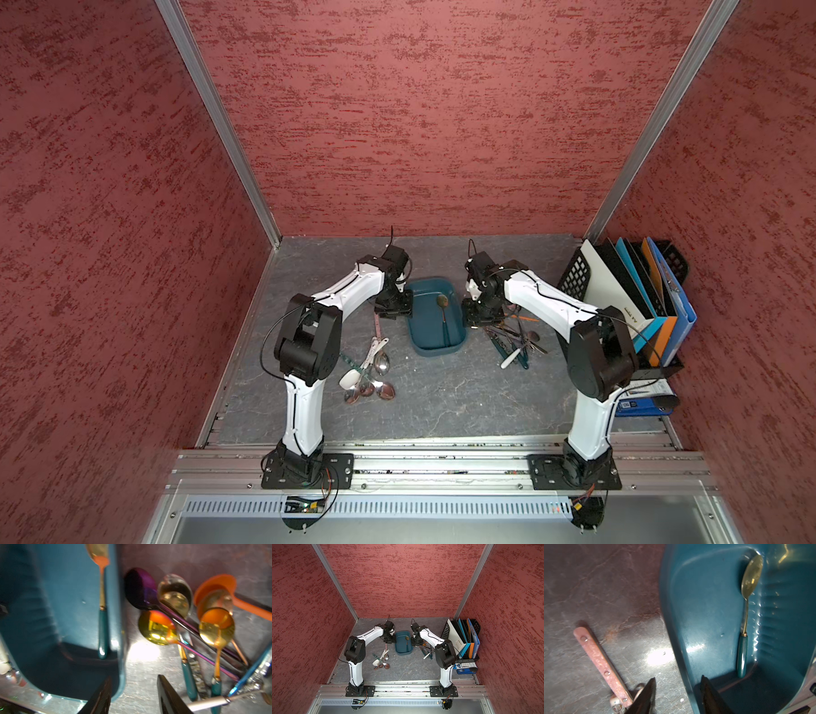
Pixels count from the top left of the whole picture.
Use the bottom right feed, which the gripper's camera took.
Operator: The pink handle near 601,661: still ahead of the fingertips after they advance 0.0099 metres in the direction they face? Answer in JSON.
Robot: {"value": true}
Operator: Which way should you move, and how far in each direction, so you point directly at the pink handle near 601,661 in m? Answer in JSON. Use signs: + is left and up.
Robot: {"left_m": 0.090, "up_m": 0.005}
